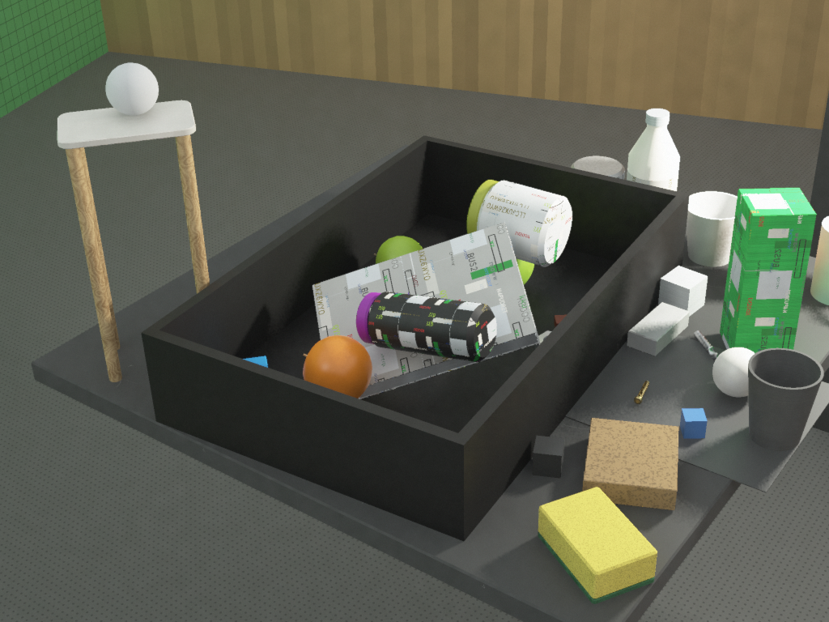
Seen from the camera, the box at 767,268 lies at a depth of 1.37 meters.
Between the spot at 483,420 and the ball at 733,372, the nearer to the camera turns out to be the spot at 483,420.
Between the box at 767,268 and the spot at 295,231, the distance is 0.57 meters.
